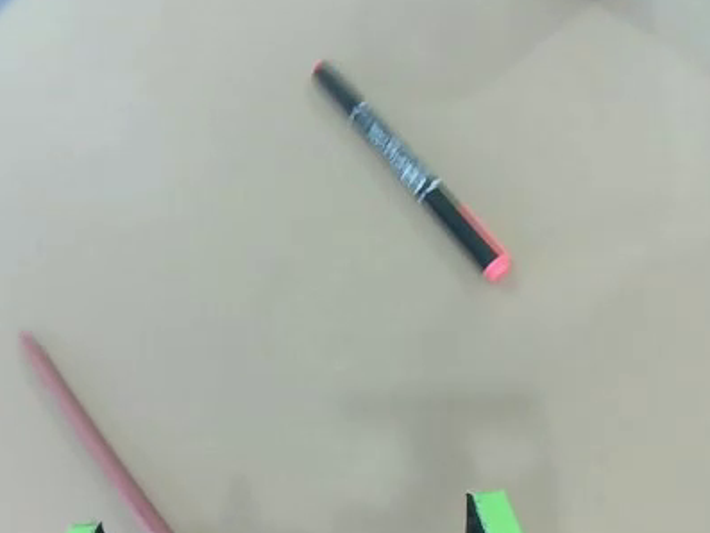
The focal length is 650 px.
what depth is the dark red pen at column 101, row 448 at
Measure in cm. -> 28.3
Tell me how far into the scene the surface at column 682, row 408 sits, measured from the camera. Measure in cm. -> 25.5
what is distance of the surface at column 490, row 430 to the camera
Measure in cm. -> 26.5
